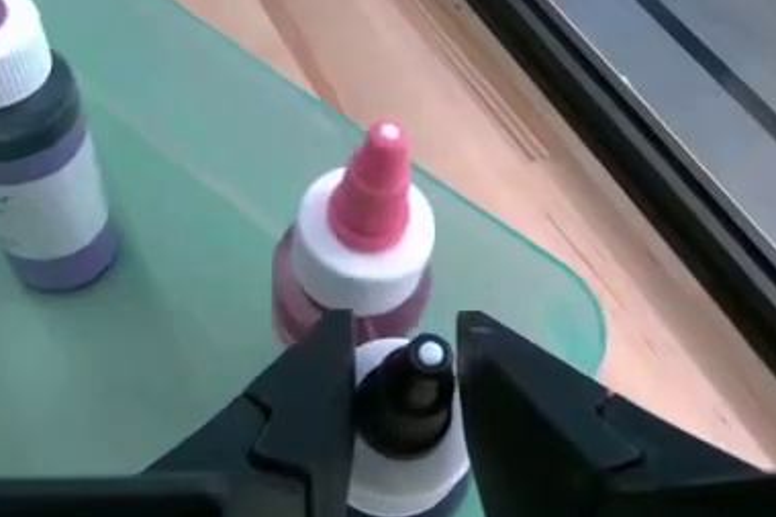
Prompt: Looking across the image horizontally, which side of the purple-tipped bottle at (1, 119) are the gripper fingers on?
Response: right

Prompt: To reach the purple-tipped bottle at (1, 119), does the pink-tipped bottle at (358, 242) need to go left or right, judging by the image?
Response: left

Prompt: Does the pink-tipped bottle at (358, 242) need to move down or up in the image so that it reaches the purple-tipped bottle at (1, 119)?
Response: up

